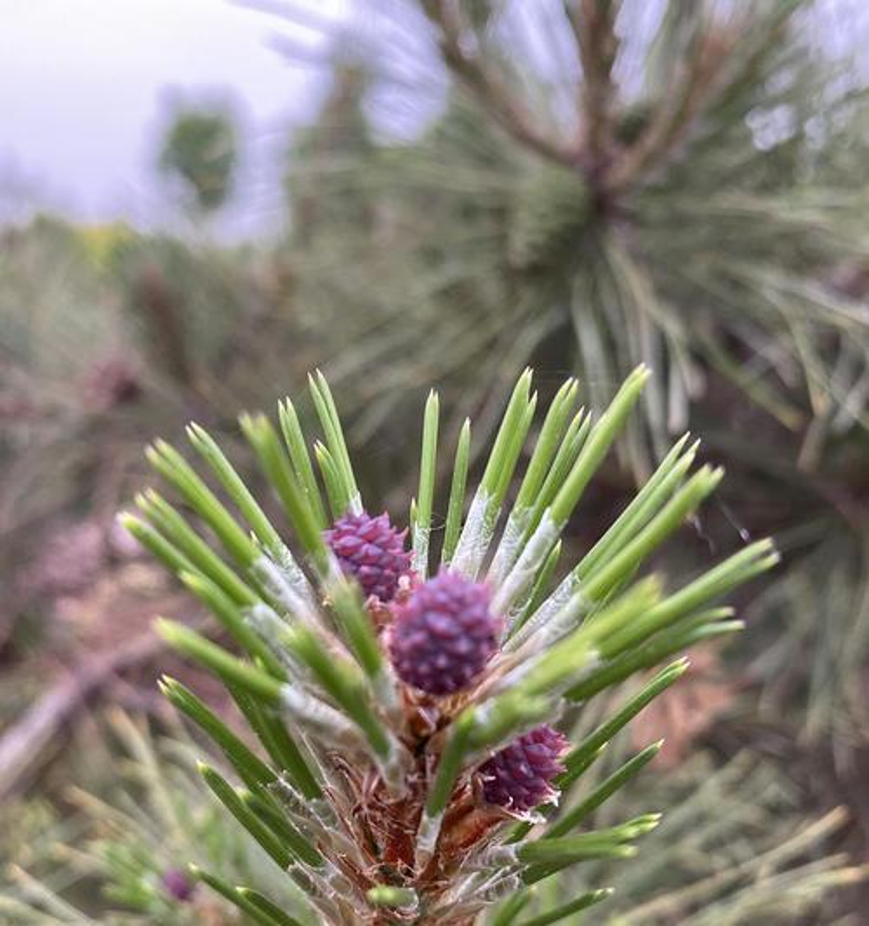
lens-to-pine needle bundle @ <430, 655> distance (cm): 17.0
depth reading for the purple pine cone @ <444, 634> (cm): 16.9
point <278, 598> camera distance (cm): 17.7
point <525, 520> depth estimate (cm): 19.2
